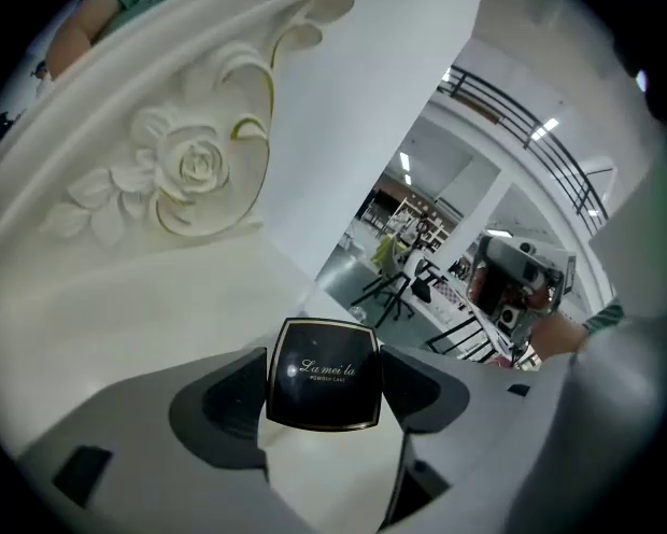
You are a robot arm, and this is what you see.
How far is the spot at (352,298) from where the picture was taken? (Unit: centimeters) Just the number. 196.3
The spot at (354,284) vs the spot at (254,238): is the first one nearer the camera? Nope.
I need to know which is nearer the camera, the spot at (202,152) or the spot at (339,286). spot at (202,152)
Could you estimate how far the spot at (263,174) is from the camera? (Unit: centimeters) Just the number. 16.8
Compute the depth of the spot at (243,232) in camera coordinates. (Unit: centimeters) Just the number. 20.8
Compute the norm of the vector from the spot at (352,298) to the spot at (339,286). (Unit: centimeters) Just the number. 21.6
